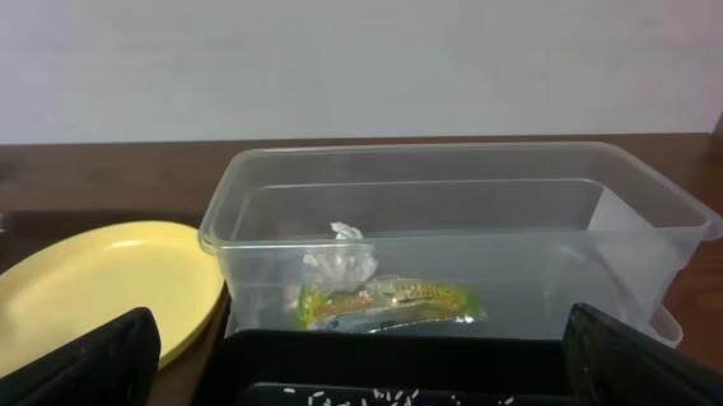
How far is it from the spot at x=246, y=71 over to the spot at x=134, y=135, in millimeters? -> 205 millimeters
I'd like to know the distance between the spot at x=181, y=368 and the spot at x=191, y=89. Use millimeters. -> 422 millimeters
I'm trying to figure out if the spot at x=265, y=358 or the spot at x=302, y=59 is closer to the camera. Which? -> the spot at x=265, y=358
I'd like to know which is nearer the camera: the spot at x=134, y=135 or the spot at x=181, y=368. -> the spot at x=181, y=368
